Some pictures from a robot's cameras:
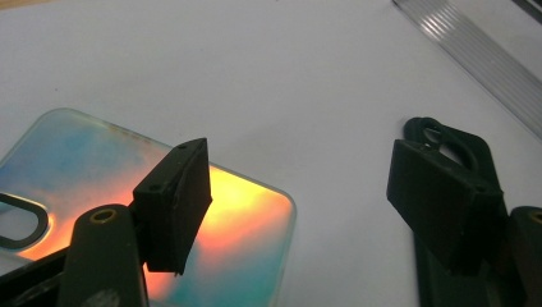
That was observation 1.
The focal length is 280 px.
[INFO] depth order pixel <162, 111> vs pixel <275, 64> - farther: pixel <275, 64>
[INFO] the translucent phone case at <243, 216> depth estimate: 6.3 in
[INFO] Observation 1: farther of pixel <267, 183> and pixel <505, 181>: pixel <505, 181>
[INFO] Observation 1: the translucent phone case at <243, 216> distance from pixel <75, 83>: 5.2 in
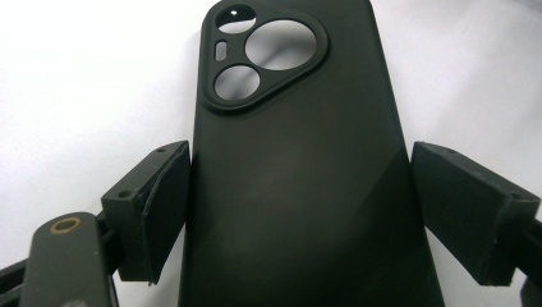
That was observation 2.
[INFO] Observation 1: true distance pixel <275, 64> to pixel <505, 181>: 8.4 in
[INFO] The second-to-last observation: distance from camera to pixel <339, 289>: 6.1 in
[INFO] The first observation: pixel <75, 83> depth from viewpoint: 6.7 in
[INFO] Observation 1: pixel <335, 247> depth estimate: 6.5 in
